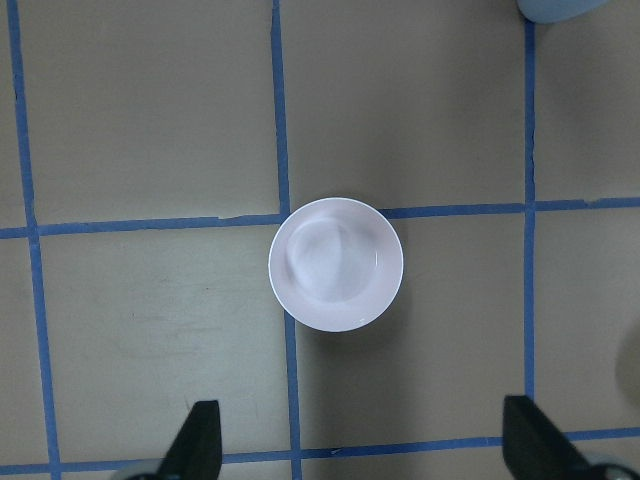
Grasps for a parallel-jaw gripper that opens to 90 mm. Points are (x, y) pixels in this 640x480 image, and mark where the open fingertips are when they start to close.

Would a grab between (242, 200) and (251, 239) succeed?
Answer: No

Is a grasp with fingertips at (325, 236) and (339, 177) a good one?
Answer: Yes

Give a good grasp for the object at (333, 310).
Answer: [[327, 189], [332, 228]]

